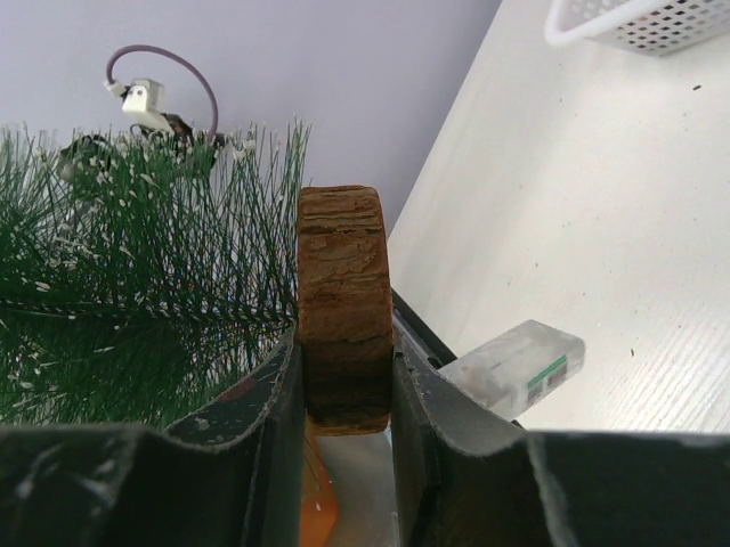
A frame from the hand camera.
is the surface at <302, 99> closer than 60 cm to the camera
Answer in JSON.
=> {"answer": false}
